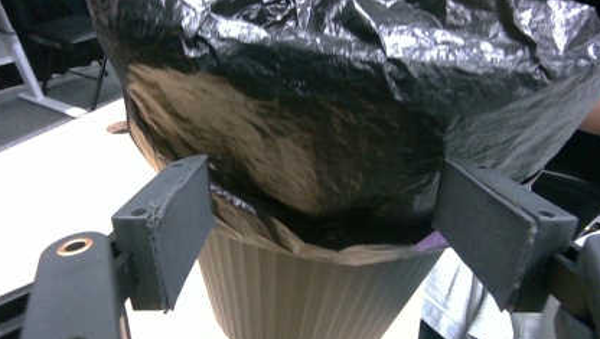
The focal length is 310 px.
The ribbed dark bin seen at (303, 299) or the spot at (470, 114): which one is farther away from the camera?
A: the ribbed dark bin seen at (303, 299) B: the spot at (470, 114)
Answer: A
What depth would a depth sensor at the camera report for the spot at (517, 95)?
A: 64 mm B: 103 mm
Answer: B
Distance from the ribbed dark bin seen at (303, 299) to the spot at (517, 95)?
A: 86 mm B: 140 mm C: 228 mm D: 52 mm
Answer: B
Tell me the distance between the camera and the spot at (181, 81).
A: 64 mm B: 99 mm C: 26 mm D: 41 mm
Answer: B
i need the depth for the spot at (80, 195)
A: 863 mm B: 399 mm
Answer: B
